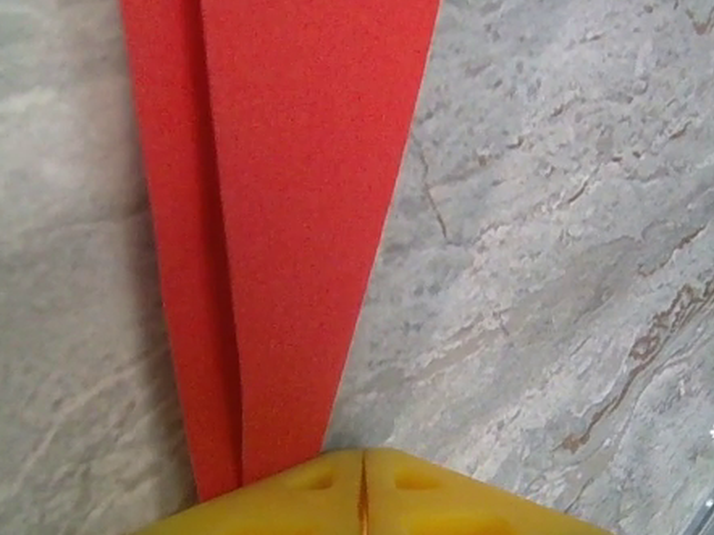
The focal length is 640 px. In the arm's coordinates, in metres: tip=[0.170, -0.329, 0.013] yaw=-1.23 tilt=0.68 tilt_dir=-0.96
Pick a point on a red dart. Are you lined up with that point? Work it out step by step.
Red dart: at (296, 147)
Spot straight below the gripper: (352, 478)
Offset right in the picture ≈ -0.012 m
Offset up in the picture ≈ 0.050 m
Picture right, in the arm's axes = (cos(yaw), sin(yaw)) = (cos(-1.23), sin(-1.23)) = (0.334, -0.942)
Picture up, in the arm's axes = (-sin(yaw), cos(yaw)) = (0.942, 0.334)
Move = offset right * picture right + offset up * picture up = -0.012 * (0.334, -0.942) + 0.050 * (0.942, 0.334) = (0.043, 0.028) m
Goal = tip + move = (0.170, -0.329) + (0.043, 0.028) = (0.213, -0.301) m
Distance to move = sqrt(0.043^2 + 0.028^2) = 0.051 m
Lined up (within 0.02 m)? 0.051 >= 0.02, so no
